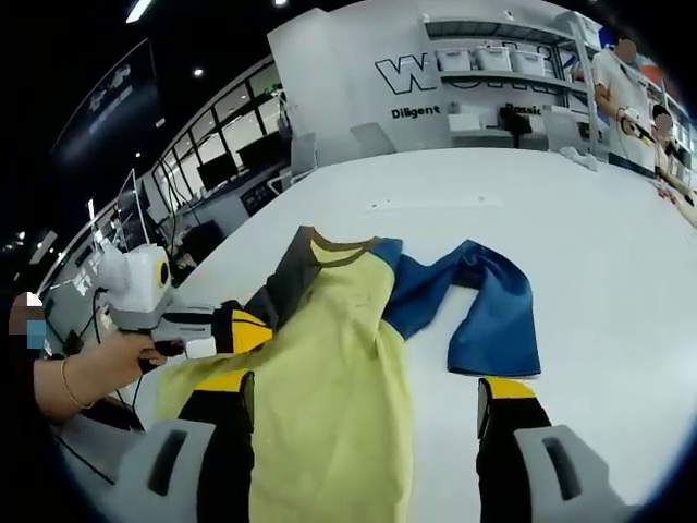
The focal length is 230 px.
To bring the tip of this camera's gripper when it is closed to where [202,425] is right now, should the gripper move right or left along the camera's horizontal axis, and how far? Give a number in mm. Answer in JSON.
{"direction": "left", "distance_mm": 69}

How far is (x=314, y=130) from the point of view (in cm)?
223.0

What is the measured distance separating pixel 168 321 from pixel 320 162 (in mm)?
2718

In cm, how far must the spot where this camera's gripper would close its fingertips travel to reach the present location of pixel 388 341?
8.0

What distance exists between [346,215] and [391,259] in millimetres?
230

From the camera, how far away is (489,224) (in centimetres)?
33.1

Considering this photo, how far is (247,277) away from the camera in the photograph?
1.315ft

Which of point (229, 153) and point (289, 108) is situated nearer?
point (289, 108)

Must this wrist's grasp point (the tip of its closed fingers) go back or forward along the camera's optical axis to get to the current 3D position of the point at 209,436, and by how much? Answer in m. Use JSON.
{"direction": "back", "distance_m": 0.077}

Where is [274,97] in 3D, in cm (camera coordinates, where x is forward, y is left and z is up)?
(253.2, 130.3, 265.6)

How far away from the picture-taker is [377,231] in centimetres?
40.1

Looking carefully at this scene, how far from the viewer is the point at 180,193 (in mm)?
4193

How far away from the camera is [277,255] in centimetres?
43.6

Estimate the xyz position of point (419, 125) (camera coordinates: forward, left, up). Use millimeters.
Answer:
(2085, -642, 1616)

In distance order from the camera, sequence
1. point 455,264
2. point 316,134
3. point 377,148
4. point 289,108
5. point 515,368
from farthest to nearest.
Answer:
point 316,134 > point 289,108 > point 377,148 > point 455,264 > point 515,368

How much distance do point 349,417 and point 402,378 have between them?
5.6cm

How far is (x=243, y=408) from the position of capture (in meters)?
0.075

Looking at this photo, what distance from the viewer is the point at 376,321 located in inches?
8.51

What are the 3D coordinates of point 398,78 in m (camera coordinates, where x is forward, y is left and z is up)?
(1.783, -0.394, 2.084)

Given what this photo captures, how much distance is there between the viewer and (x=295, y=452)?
0.473ft

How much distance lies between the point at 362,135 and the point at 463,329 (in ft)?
6.132

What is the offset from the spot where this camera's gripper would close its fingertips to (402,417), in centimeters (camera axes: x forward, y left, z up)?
(2.2, -2.0, -5.6)

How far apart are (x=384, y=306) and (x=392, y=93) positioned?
2.620m

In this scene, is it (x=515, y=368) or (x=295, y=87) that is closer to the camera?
(x=515, y=368)

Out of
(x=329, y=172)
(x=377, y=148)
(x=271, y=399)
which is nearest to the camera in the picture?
(x=271, y=399)

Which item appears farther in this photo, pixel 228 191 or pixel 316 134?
pixel 316 134

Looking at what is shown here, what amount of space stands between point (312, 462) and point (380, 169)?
811mm
